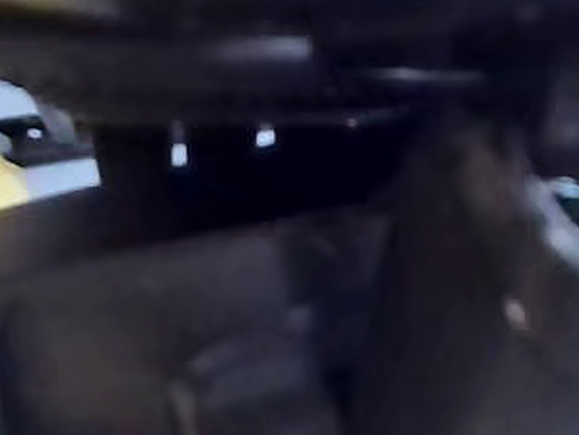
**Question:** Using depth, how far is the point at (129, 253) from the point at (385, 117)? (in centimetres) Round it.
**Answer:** approx. 5 centimetres

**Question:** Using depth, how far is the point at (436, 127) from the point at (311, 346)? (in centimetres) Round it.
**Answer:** approx. 6 centimetres

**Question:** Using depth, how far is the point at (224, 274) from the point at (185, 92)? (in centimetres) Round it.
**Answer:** approx. 5 centimetres

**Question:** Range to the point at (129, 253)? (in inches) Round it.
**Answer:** approx. 3 inches

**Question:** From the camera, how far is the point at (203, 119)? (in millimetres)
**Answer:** approx. 65 millimetres

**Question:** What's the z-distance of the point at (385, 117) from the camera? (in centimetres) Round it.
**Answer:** approx. 7 centimetres

